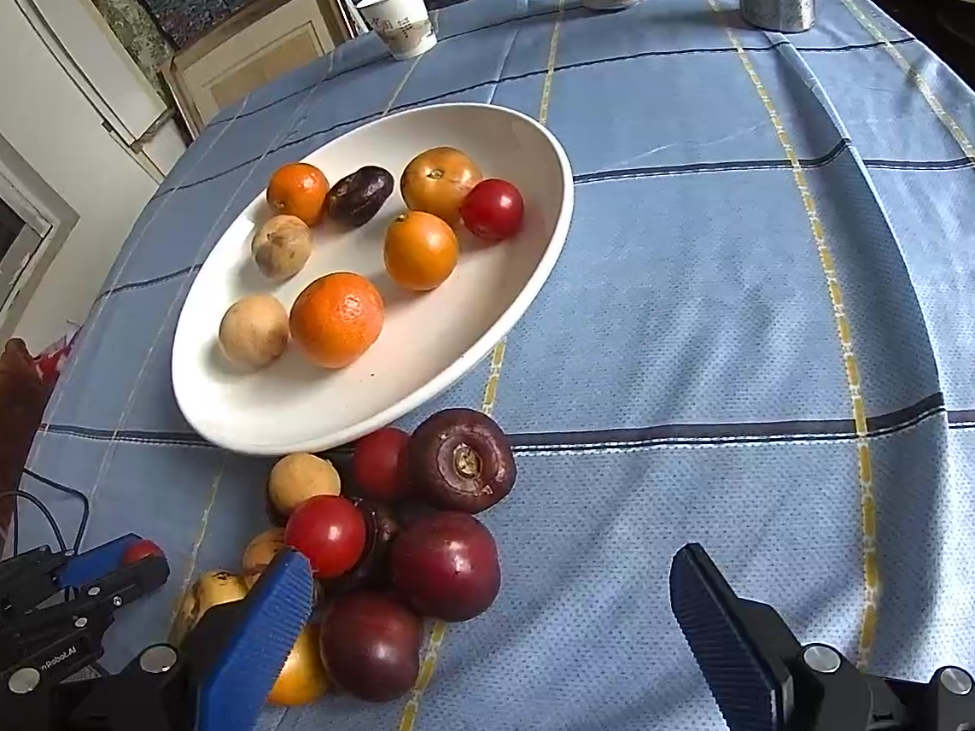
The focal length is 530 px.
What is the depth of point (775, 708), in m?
0.062
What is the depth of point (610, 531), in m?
0.186
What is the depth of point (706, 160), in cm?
26.2
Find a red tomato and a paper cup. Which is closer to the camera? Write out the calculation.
Red tomato: pixel (326, 529), depth ≈ 17.3 cm
Paper cup: pixel (397, 12), depth ≈ 43.4 cm
Compare the depths: 17.3 < 43.4
Closer: red tomato
